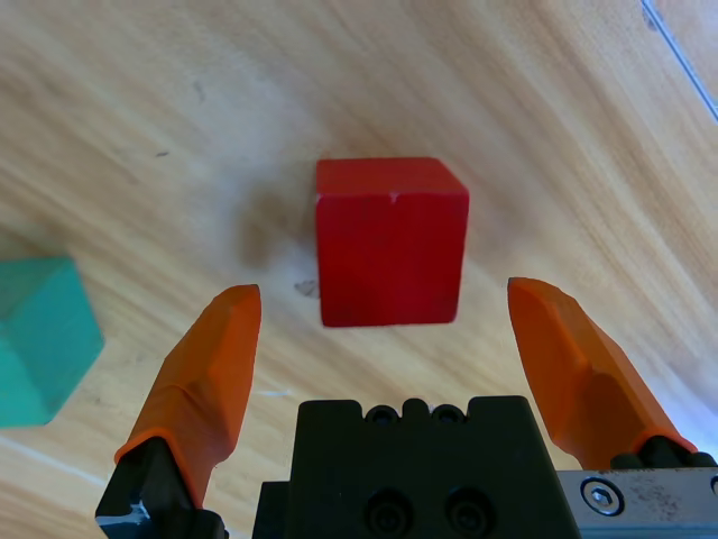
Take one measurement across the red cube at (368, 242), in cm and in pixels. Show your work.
Actual span ≈ 3.9 cm
Opposite edges: (316, 244), (465, 239)
Apparent span = √((465 - 316)² + (244 - 239)²) = 149 px
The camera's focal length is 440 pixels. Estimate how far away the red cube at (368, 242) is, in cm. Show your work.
Depth = focal length · actual span / apparent span = 440 · 3.9 / 149 = 11.5 cm
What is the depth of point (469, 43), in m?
0.132
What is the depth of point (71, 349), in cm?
15.1
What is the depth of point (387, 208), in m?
0.112
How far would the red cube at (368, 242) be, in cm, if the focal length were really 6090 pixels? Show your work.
Depth = focal length · actual span / apparent span = 6090 · 3.9 / 149 = 159.4 cm
